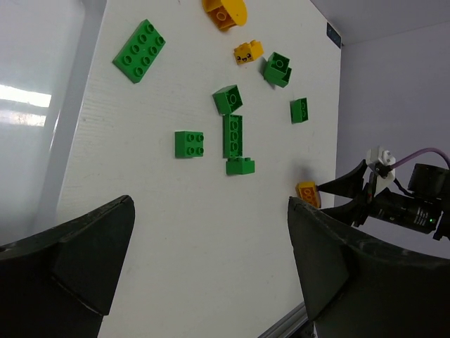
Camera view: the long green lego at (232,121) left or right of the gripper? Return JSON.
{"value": "right"}

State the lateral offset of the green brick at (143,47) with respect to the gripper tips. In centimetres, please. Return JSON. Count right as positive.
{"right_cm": -7.9}

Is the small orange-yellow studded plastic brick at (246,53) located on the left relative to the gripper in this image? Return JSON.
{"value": false}

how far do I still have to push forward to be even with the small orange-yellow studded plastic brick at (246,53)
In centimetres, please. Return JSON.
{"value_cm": 31.6}

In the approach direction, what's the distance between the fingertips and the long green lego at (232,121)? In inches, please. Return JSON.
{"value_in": 9.5}

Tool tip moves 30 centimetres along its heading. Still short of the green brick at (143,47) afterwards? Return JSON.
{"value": false}

